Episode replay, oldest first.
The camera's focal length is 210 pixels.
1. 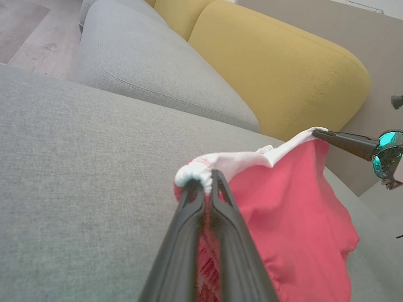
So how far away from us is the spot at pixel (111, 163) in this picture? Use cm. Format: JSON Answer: {"value_cm": 18.3}
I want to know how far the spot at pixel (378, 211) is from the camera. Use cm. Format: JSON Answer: {"value_cm": 84.0}
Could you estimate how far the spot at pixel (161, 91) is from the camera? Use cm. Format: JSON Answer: {"value_cm": 51.7}
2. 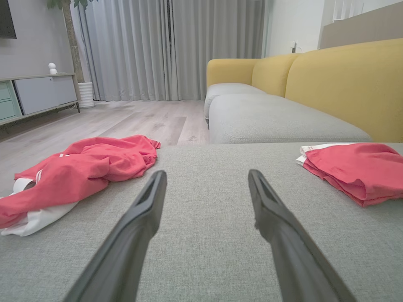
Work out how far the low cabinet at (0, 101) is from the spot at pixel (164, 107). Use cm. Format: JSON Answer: {"value_cm": 181.3}
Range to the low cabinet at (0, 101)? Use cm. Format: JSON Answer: {"value_cm": 167.8}
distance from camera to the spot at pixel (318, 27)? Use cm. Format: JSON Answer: {"value_cm": 173.4}
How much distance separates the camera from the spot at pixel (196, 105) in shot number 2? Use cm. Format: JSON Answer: {"value_cm": 329.0}
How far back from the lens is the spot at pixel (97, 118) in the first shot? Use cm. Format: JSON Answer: {"value_cm": 23.0}
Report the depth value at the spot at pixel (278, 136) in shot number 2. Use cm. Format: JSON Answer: {"value_cm": 70.4}
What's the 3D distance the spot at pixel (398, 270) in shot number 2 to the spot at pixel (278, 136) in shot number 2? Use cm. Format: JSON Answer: {"value_cm": 55.1}
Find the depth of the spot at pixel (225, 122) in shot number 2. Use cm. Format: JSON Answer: {"value_cm": 87.0}
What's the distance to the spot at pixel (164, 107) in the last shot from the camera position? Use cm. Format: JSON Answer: {"value_cm": 308.6}
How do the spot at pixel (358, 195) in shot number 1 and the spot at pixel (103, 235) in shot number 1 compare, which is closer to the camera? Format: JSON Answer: {"value": "spot at pixel (103, 235) in shot number 1"}
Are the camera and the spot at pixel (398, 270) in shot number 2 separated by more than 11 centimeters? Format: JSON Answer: {"value": true}
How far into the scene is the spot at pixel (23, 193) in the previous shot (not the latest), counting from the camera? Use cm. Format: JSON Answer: {"value_cm": 12.9}
